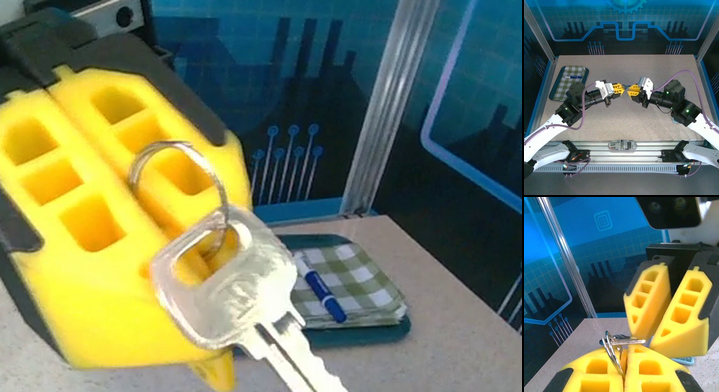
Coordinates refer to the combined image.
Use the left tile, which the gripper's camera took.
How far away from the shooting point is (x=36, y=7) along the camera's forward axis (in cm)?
13.9

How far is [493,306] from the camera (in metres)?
0.76

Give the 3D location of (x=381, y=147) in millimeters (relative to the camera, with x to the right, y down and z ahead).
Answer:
(203, -81, 938)

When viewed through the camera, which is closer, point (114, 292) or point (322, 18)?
point (114, 292)

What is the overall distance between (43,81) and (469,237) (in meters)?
0.77

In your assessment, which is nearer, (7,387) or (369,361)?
(7,387)

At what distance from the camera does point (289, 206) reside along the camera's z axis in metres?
0.95

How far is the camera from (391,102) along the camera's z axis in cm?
89.8

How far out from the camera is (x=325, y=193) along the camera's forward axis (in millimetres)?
979

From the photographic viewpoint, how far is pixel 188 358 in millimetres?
99

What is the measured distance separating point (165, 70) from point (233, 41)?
2.139 feet

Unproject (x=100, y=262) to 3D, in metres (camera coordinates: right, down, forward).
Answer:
(-0.028, 0.012, 0.091)

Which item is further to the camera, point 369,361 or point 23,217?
point 369,361

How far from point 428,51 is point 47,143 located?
32.44 inches

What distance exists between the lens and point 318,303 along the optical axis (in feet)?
2.26

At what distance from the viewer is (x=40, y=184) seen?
9.9cm

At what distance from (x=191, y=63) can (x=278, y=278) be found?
0.68 m

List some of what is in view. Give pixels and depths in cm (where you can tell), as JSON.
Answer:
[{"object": "silver key", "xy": [236, 285], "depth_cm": 9.1}, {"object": "silver wire ring", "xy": [176, 165]}, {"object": "green checked tray", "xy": [351, 291], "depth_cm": 72.7}, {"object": "orange tag", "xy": [218, 373], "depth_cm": 11.2}]
